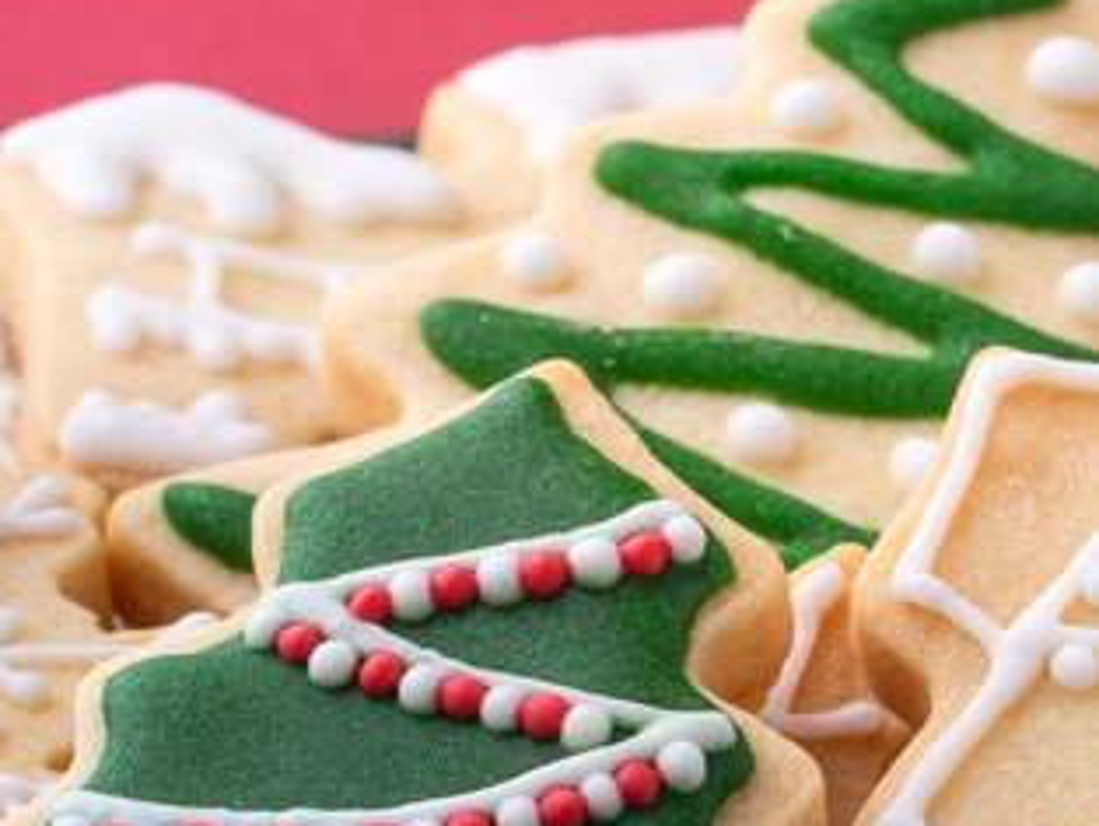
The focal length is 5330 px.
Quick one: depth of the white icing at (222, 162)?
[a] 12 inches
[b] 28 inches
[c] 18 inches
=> [c]
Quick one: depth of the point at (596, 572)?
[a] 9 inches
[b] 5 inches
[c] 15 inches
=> [c]
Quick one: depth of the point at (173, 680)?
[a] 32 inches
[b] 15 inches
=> [b]
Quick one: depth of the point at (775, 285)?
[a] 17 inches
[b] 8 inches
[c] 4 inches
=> [a]
